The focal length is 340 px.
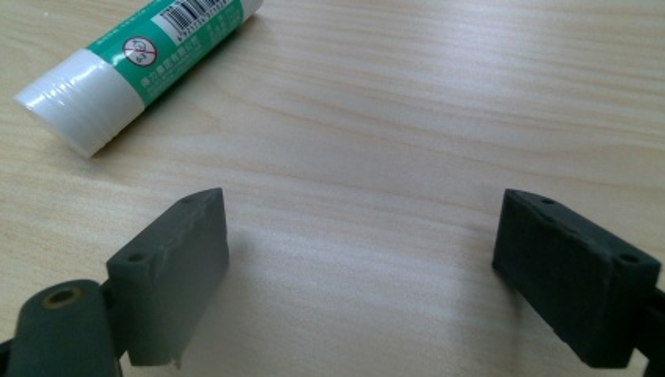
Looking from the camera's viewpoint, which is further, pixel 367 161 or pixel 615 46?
pixel 615 46

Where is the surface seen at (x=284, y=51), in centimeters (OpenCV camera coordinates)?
(-2.0, -5.8, 14.3)

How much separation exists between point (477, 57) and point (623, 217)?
79 mm

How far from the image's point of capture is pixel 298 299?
95mm

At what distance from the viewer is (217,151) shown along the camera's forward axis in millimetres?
119

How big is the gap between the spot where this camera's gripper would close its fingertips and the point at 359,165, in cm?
1.7

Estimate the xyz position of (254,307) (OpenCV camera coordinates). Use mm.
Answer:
(-21, 33, 94)

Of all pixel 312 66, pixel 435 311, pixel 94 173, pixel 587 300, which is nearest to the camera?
pixel 587 300

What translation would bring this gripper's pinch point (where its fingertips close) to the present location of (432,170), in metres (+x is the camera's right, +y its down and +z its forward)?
(0.025, -0.015, 0.003)

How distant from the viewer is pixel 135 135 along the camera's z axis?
4.79 inches

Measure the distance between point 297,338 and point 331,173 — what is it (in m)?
0.052

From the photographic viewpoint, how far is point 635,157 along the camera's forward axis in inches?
4.64

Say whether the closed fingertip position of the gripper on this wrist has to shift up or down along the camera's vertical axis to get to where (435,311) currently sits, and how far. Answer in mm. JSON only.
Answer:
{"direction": "down", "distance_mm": 26}

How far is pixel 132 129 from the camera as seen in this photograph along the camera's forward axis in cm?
12.3

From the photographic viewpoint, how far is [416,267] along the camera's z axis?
0.327ft

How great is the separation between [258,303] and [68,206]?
0.071 m

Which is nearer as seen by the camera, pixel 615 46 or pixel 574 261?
pixel 574 261

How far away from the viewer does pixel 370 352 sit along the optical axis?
89 mm

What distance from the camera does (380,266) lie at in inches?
3.93

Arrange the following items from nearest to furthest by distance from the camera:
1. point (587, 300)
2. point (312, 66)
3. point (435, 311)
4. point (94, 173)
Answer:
point (587, 300) < point (435, 311) < point (94, 173) < point (312, 66)

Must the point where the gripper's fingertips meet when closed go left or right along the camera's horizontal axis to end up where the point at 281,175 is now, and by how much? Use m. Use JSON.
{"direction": "left", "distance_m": 0.026}

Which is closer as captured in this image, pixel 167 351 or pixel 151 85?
pixel 167 351

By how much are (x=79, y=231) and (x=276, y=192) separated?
0.062 metres

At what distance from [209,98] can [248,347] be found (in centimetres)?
9.1

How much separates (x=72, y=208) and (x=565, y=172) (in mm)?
163

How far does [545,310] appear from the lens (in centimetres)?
7.2

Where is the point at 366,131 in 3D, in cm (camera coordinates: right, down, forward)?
(1.3, -2.1, 12.3)
